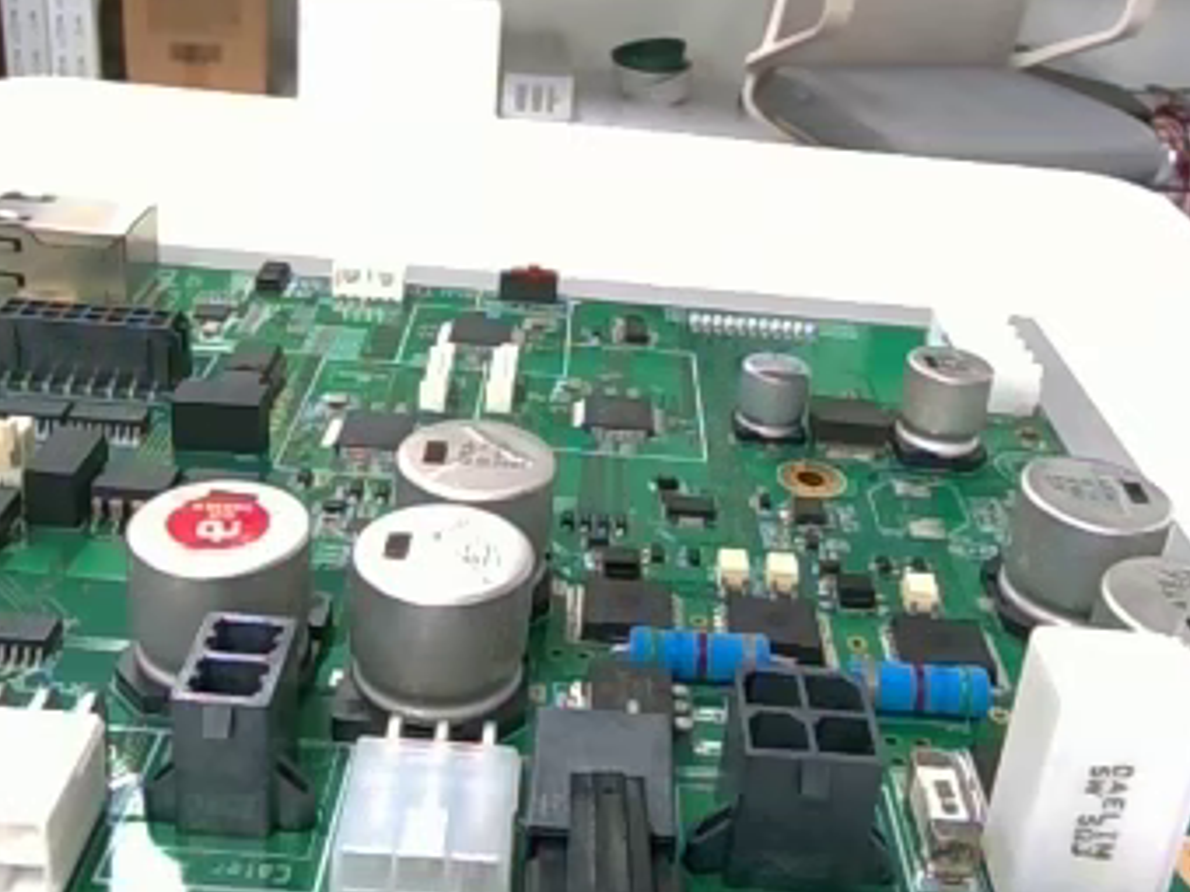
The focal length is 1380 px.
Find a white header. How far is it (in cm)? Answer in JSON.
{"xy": [425, 844], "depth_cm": 11.5}
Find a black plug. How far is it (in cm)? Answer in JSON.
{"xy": [600, 865], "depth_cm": 10.8}
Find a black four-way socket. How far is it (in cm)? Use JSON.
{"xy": [799, 760], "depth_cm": 12.1}
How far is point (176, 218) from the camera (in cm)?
64.4
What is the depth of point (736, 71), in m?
2.953
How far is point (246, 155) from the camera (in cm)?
73.9
